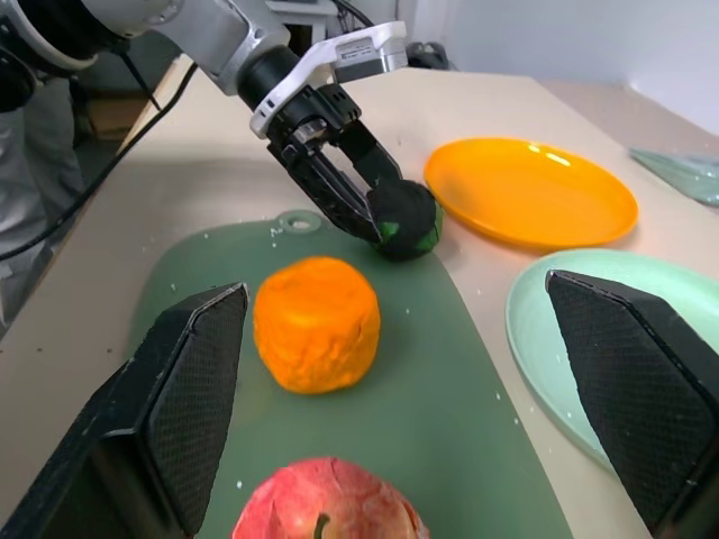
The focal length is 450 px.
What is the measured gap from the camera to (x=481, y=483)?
209 millimetres

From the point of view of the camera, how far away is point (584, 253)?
336mm

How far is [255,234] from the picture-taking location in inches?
13.35

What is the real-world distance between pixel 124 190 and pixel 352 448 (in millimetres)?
298

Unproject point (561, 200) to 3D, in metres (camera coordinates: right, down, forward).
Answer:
(0.201, -0.065, 0.429)

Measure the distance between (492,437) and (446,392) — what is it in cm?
3.3

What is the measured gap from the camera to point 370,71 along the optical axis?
27.6 centimetres

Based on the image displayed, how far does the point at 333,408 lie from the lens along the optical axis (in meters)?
0.23

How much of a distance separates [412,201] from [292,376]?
14.9cm

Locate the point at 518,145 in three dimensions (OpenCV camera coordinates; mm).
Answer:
(182, -135, 489)

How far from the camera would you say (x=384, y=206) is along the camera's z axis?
11.73 inches

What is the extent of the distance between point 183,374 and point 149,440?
1.1 centimetres

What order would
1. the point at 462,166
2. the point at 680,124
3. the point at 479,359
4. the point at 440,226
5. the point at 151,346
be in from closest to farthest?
the point at 151,346, the point at 479,359, the point at 440,226, the point at 462,166, the point at 680,124

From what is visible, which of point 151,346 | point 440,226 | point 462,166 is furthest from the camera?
point 462,166

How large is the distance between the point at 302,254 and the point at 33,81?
8.47 inches

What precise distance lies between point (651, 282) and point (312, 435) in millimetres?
276

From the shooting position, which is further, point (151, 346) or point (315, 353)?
point (315, 353)

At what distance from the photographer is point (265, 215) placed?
0.36 meters

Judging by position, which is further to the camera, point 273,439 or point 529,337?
point 529,337

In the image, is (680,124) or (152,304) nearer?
(152,304)

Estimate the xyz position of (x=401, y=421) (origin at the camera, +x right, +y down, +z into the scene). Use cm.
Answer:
(2.5, 8.0, 23.1)

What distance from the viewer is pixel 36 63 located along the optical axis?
0.28 m

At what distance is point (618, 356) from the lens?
0.07m
